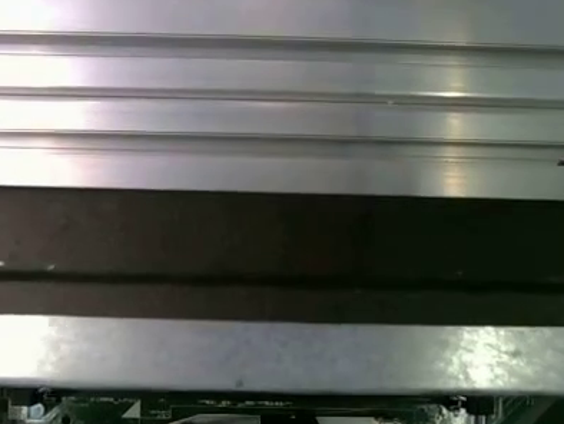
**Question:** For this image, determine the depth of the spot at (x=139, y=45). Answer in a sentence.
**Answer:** Measured from the camera, the spot at (x=139, y=45) is 22.9 cm away.

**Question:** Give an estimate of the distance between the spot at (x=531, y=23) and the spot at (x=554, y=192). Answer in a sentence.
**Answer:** Going straight from the spot at (x=531, y=23) to the spot at (x=554, y=192) covers 7.0 cm.

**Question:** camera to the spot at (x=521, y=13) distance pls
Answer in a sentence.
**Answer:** The depth of the spot at (x=521, y=13) is 23.6 cm.

